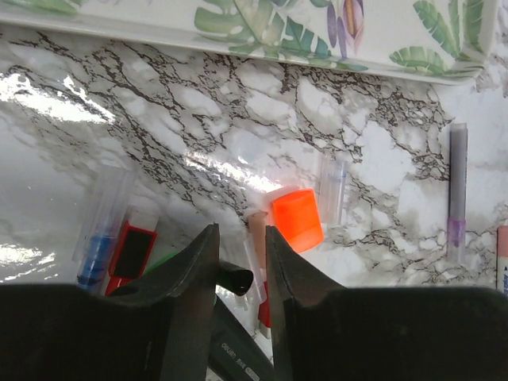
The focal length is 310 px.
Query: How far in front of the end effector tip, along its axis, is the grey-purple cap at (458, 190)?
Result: 8.5 cm.
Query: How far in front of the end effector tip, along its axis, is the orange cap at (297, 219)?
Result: 1.9 cm.
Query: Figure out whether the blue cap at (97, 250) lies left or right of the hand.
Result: Left.
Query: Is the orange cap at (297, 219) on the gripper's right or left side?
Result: Right.
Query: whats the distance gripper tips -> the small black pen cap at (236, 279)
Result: 2.2 cm.
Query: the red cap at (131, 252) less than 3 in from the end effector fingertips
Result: Yes.
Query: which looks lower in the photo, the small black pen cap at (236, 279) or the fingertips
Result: The small black pen cap at (236, 279).
